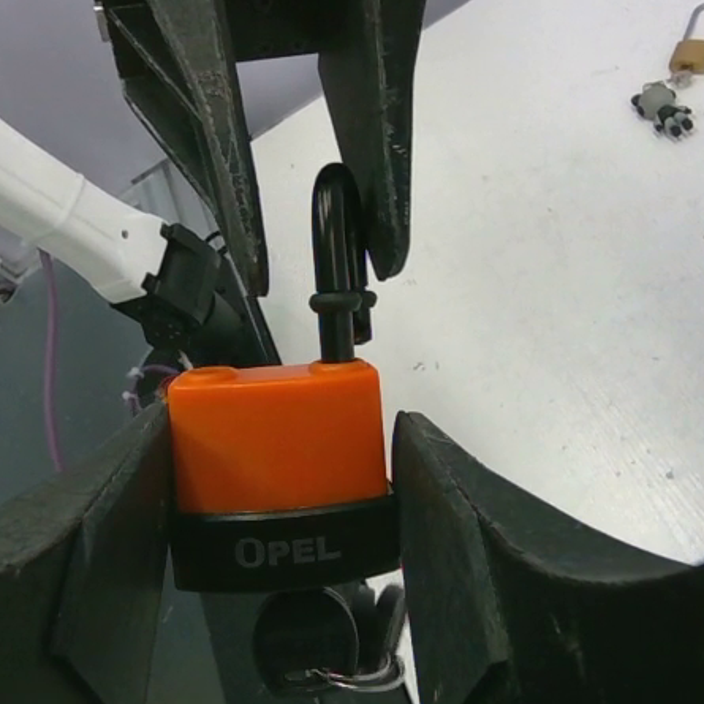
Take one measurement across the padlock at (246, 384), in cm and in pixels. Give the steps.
Real size ≈ 4.0 cm
Opposite edges: (167, 393), (376, 370)
Size in the image = √((376 − 167)² + (393 − 370)²) = 210 px
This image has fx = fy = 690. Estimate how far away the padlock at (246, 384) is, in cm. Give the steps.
Depth = focal length × real size / size in the image = 690 × 4.0 / 210 = 13.1 cm
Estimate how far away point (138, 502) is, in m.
0.105
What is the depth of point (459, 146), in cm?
65.7
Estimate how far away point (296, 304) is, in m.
0.658
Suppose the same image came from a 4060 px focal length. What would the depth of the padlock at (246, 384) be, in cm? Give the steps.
Depth = focal length × real size / size in the image = 4060 × 4.0 / 210 = 77.3 cm
